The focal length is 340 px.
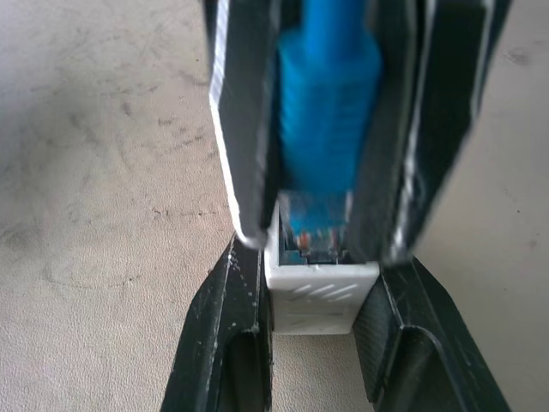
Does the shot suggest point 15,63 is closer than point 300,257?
No

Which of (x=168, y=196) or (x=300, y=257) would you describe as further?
(x=168, y=196)

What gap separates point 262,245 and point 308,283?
0.013 metres

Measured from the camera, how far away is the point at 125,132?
4.86 inches

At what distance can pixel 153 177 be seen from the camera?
0.371 feet

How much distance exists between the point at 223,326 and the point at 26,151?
0.348 feet

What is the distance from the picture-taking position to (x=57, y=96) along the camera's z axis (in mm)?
133

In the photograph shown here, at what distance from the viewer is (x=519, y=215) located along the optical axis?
4.07 inches

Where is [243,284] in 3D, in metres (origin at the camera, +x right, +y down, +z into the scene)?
(-0.007, 0.016, 0.071)

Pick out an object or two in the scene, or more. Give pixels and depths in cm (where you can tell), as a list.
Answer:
- clear plug (316, 227)
- coupler (320, 292): 7.4 cm

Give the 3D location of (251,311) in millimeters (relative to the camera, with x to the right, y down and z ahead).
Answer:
(-4, 20, 64)

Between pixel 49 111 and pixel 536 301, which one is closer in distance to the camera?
pixel 536 301

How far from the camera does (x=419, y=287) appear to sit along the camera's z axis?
0.068 m

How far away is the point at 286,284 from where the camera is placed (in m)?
0.071

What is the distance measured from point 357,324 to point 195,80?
11.1cm

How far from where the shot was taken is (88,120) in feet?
0.415

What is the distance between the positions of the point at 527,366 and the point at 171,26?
18.2 cm

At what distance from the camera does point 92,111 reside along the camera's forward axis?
0.129 m
